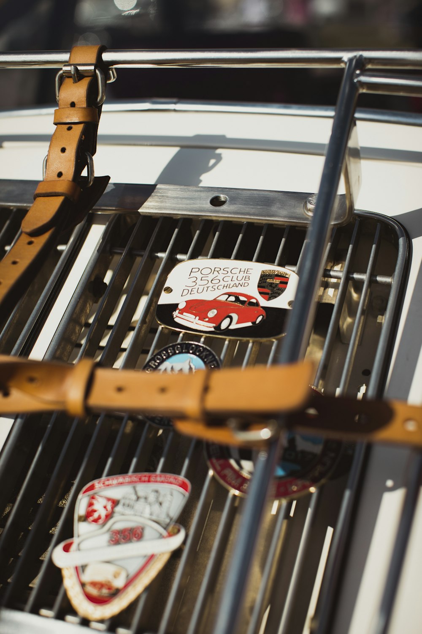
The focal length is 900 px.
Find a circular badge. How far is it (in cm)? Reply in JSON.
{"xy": [288, 470], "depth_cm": 52.9}
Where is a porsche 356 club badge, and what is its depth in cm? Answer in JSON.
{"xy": [227, 299], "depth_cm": 60.9}
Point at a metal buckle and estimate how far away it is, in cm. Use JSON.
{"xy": [85, 73], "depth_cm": 66.7}
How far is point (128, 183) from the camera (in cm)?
70.9
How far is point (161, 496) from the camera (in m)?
0.536
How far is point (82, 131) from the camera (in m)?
0.659
